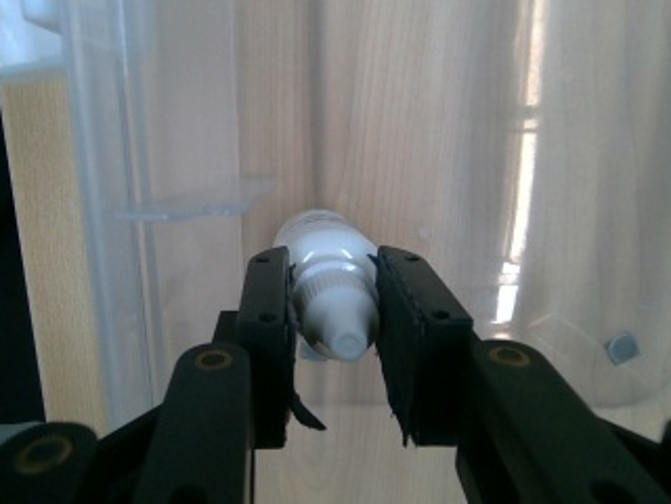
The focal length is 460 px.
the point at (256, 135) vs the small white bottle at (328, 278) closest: small white bottle at (328, 278)
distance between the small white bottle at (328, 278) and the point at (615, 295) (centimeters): 14.0
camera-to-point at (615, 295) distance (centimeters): 18.3
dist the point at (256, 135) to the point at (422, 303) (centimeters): 10.8
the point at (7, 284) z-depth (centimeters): 22.9
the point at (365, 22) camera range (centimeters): 15.5
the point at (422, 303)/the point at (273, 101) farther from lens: point at (273, 101)
